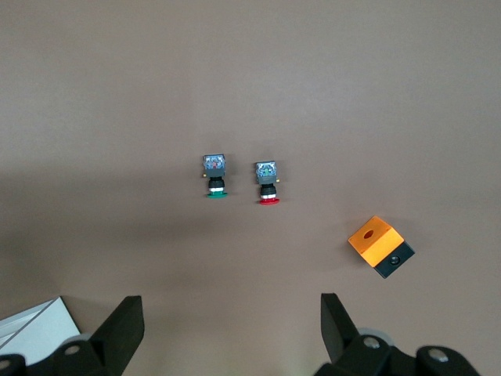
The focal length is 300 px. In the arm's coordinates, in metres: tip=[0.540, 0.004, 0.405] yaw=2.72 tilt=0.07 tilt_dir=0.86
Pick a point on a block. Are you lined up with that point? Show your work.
Block: pixel (381, 247)
Spot straight below the gripper: (248, 181)
Error right in the picture ~ 0.224 m
Error up in the picture ~ -0.103 m
Picture right, in the arm's axes = (cos(yaw), sin(yaw)) = (cos(2.72), sin(2.72)) = (-0.912, 0.409)
Picture up, in the arm's axes = (-sin(yaw), cos(yaw)) = (-0.409, -0.912)
Move = error right * picture right + error up * picture up = 0.224 * (-0.912, 0.409) + (-0.103) * (-0.409, -0.912) = (-0.162, 0.186) m
Goal = tip + move = (0.540, 0.004) + (-0.162, 0.186) = (0.378, 0.190) m
Length of the move = sqrt((-0.162)**2 + 0.186**2) = 0.247 m
Lined up (within 0.02 m)? 0.247 >= 0.02, so no
